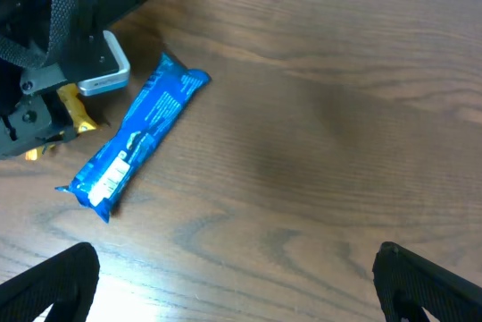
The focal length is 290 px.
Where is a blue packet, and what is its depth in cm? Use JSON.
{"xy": [96, 186], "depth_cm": 26.8}
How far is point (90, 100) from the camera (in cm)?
32.1
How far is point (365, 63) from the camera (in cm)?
36.6
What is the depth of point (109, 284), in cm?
28.2
